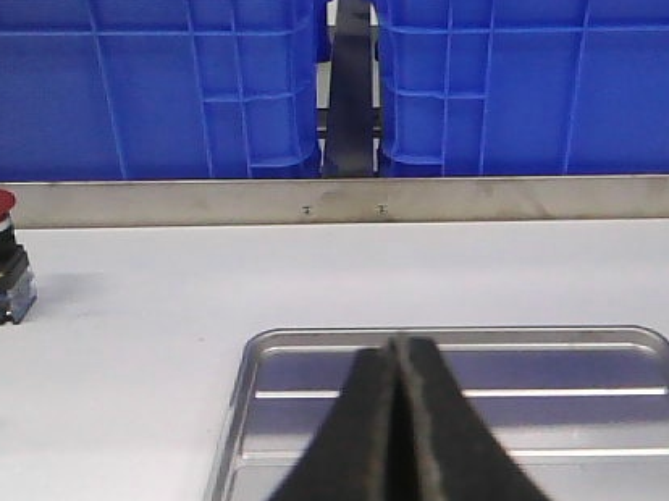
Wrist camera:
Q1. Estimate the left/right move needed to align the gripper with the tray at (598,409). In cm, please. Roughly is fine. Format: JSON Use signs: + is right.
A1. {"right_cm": 10}

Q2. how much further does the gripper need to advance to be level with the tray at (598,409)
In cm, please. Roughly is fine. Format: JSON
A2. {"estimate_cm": 24}

